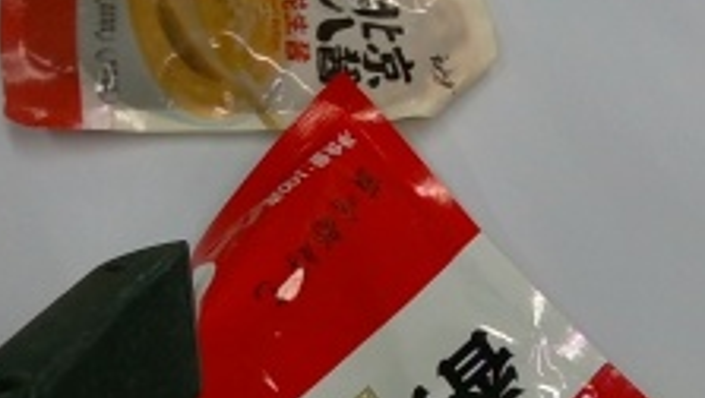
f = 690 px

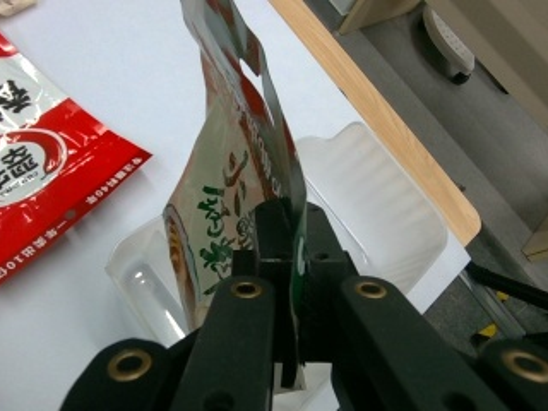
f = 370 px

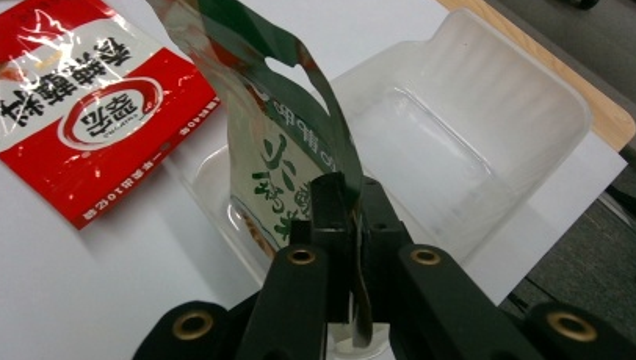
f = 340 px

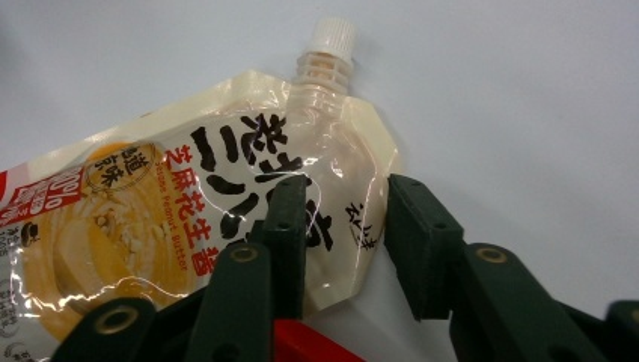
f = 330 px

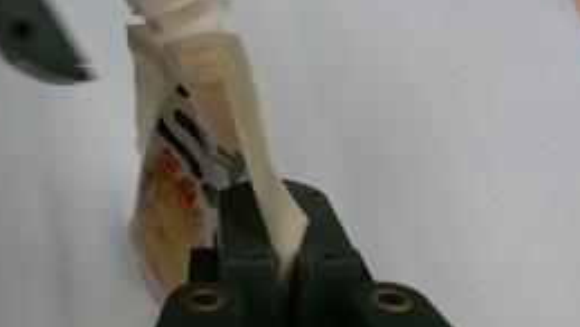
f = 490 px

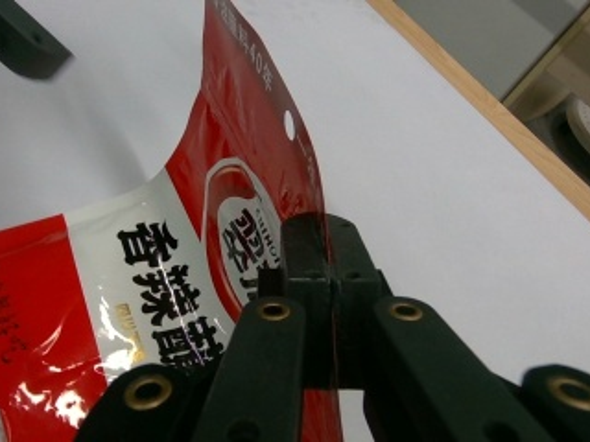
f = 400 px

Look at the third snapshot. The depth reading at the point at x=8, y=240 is 22.3 cm.
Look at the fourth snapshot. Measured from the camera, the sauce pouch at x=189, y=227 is 10.4 cm away.
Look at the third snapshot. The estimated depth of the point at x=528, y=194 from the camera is 18.7 cm.
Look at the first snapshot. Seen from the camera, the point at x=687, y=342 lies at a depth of 21.6 cm.
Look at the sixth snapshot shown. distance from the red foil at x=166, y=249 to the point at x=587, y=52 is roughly 139.6 cm
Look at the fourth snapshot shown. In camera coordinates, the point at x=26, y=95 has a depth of 14.9 cm.
